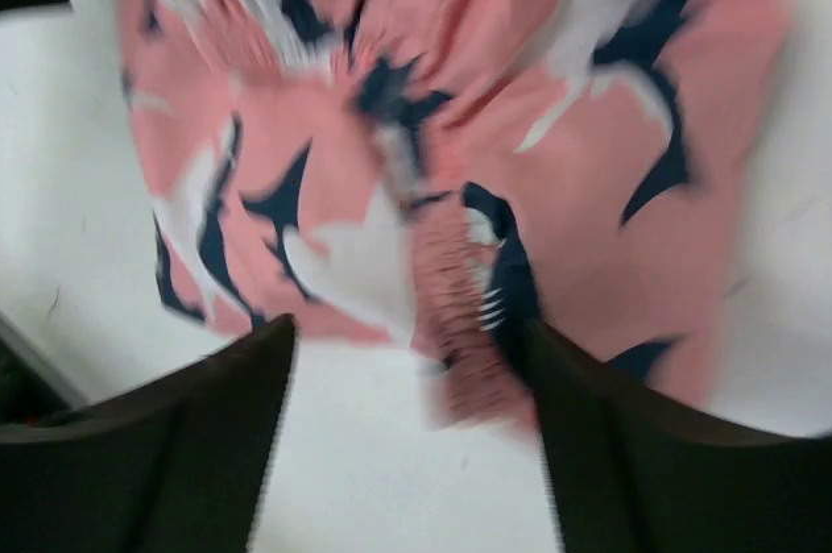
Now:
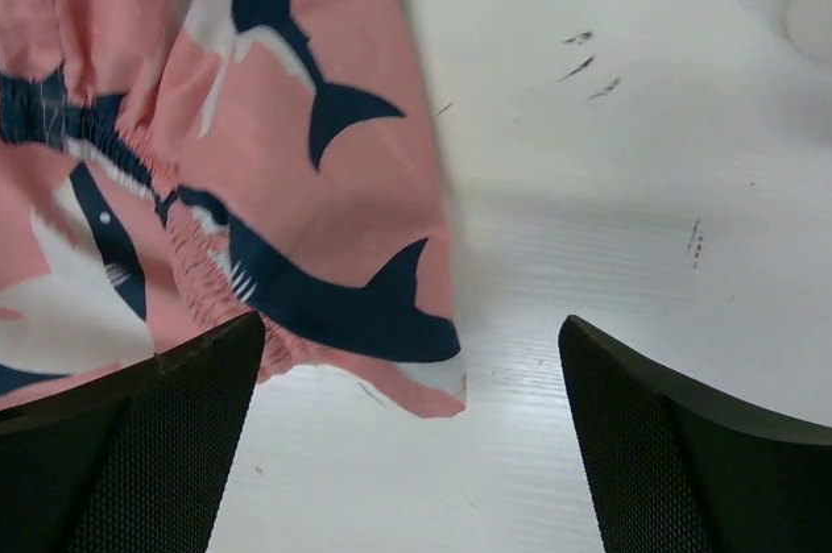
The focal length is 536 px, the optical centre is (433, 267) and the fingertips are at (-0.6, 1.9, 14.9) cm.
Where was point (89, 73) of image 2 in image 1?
[438, 69]
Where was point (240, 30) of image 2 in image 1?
[598, 65]
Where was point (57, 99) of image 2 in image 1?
[402, 84]
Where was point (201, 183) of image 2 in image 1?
[499, 191]
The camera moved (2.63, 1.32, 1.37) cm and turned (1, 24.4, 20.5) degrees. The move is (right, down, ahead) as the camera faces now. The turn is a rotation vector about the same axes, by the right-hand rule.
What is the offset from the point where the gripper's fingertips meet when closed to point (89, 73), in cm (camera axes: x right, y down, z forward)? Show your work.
Match in image 1: (438, 69)
Lens distortion: too large to triangulate
Depth ≈ 18.9 cm
Right of the camera ≈ -12.4 cm
Down from the camera ≈ -7.0 cm
Offset = (right, down, depth) - fingertips = (-12.4, -7.0, 18.9) - (-0.6, 1.9, 14.9) = (-11.8, -8.9, 4.0) cm
Between the fingers? no
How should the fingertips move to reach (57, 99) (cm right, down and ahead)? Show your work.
Match in image 1: (402, 84)
Lens distortion: too large to triangulate
Depth ≈ 19.3 cm
Right of the camera ≈ -13.8 cm
Down from the camera ≈ -6.2 cm
Offset = (right, down, depth) - fingertips = (-13.8, -6.2, 19.3) - (-0.6, 1.9, 14.9) = (-13.2, -8.1, 4.4) cm
Between the fingers? no
